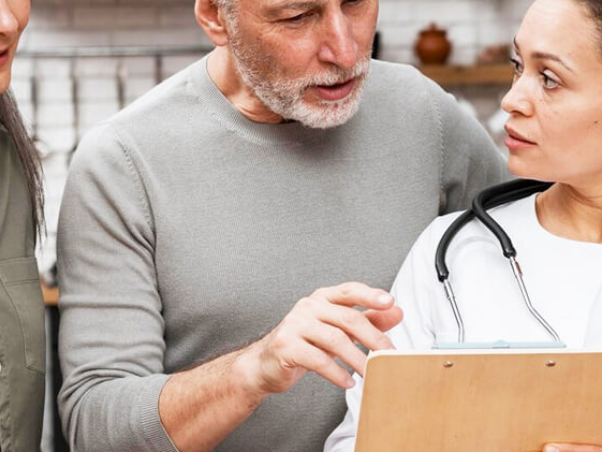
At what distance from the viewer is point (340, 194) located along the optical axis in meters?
1.95

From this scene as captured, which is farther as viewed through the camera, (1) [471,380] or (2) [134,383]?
(2) [134,383]

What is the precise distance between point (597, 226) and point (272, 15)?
47cm

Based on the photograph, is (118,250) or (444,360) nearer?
(444,360)

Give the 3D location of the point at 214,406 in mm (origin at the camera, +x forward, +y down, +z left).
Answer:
(1625, 199, 96)

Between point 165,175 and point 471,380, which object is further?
point 165,175

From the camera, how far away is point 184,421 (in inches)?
65.1

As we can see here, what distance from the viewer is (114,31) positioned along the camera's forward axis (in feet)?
17.9

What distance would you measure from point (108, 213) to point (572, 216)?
0.58m

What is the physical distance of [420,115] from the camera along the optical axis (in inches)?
81.0

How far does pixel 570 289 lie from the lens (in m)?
1.77

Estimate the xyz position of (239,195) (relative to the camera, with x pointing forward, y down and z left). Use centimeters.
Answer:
(190, -4, 8)

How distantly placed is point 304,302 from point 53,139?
410 centimetres

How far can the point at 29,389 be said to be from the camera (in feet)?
5.79

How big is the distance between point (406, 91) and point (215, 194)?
1.12 feet

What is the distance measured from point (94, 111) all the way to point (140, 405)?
389cm

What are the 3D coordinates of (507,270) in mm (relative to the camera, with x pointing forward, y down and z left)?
(1788, 53, -247)

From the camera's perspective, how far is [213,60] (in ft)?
6.56

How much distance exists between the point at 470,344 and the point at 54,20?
4.25 m

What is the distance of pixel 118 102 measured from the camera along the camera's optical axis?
5.50m

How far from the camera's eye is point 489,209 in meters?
1.91
